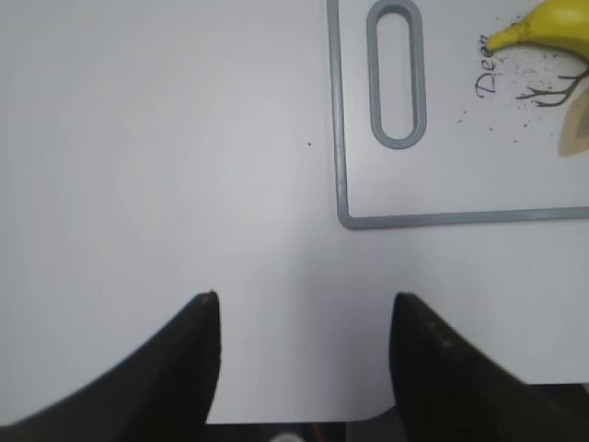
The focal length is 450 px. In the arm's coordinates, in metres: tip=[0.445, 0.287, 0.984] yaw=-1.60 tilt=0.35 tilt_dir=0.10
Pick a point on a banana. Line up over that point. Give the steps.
Banana: at (557, 23)
Where the gripper would land: (314, 246)
Error right in the picture ≈ 0.160 m
Error up in the picture ≈ 0.154 m
Picture right, in the arm's axes = (cos(yaw), sin(yaw)) = (cos(-1.60), sin(-1.60)) = (-0.029, -1.000)
Picture up, in the arm's axes = (-sin(yaw), cos(yaw)) = (1.000, -0.029)
Move = error right × picture right + error up × picture up = 0.160 × (-0.029, -1.000) + 0.154 × (1.000, -0.029) = (0.149, -0.164) m
New position = tip + move = (0.445, 0.287) + (0.149, -0.164) = (0.594, 0.123) m
Length of the move = √(0.149² + (-0.164)²) = 0.222 m
Lined up before the move (within 0.02 m)? 0.222 ≥ 0.02, so no
